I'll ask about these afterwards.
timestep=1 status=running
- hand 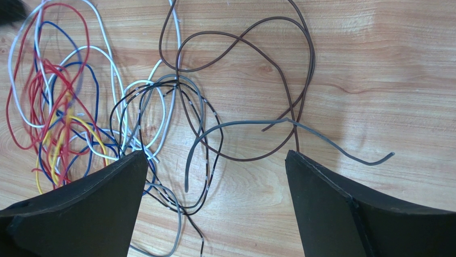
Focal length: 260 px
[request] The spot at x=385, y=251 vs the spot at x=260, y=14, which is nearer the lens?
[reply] the spot at x=385, y=251
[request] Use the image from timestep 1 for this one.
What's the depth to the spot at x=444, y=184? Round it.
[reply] 0.17 m
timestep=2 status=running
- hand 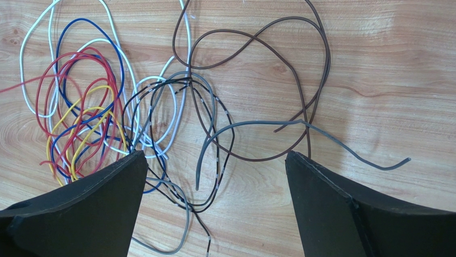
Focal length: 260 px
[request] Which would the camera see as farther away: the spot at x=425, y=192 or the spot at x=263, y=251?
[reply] the spot at x=263, y=251
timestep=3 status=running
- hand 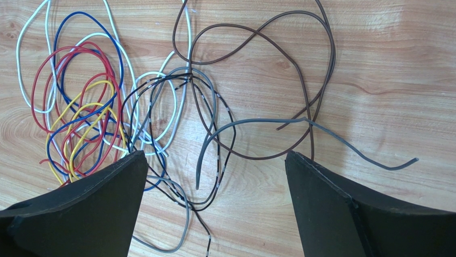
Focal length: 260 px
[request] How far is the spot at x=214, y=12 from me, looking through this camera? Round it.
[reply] 0.20 m
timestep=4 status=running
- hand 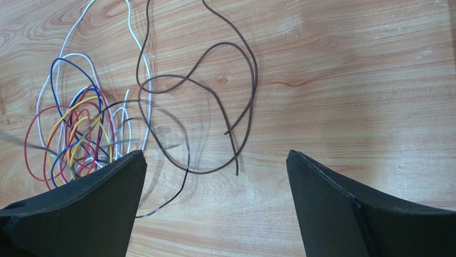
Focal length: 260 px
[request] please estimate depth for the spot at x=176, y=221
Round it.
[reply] 0.23 m
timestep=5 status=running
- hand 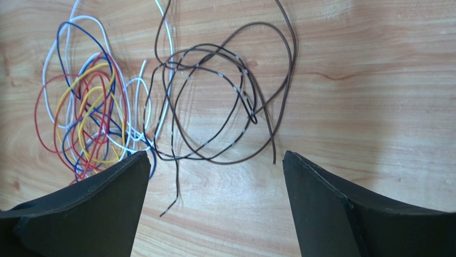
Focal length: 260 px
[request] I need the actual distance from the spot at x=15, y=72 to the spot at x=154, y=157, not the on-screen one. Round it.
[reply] 0.27 m
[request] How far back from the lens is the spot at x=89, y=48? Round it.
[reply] 0.28 m
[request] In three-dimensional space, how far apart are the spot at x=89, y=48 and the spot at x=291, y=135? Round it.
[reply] 0.23 m
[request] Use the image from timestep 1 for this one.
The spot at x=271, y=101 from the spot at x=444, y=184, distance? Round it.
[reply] 0.12 m
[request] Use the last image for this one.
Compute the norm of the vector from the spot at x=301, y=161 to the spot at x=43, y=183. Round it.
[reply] 0.34 m
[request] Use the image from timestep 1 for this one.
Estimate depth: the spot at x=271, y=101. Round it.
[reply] 0.19 m
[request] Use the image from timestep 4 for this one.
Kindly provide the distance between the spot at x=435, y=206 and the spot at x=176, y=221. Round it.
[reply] 0.19 m
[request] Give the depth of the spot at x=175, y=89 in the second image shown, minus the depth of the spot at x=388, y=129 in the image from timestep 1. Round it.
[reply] 0.04 m
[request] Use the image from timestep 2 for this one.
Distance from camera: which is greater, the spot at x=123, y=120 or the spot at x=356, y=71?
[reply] the spot at x=123, y=120
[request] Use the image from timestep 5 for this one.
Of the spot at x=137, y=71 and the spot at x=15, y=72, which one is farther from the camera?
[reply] the spot at x=15, y=72
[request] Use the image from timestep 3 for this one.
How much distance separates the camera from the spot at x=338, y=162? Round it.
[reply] 0.18 m
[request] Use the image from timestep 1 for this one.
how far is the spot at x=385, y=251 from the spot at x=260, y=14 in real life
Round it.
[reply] 0.17 m
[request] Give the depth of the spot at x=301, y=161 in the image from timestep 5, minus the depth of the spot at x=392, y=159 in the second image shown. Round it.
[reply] -0.05 m
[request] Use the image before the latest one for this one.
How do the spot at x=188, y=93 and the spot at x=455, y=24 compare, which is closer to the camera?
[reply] the spot at x=455, y=24
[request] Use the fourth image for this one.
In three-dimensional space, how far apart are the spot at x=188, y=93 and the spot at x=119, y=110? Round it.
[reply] 0.09 m
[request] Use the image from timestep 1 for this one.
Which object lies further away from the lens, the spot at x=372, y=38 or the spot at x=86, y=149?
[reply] the spot at x=86, y=149
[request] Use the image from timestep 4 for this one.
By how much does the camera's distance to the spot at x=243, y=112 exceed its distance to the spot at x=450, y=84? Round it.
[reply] 0.05 m
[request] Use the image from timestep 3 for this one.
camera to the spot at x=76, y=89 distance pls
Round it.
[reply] 0.24 m
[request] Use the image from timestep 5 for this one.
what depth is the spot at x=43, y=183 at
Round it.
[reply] 0.32 m
